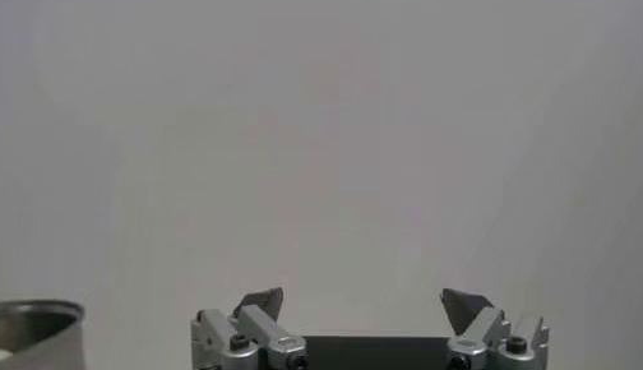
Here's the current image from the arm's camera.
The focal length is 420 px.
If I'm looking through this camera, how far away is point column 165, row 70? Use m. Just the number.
0.626
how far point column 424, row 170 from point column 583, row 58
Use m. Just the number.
0.219
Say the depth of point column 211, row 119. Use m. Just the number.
0.601
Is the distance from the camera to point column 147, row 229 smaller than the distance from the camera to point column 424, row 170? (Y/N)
N
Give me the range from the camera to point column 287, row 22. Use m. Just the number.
0.574
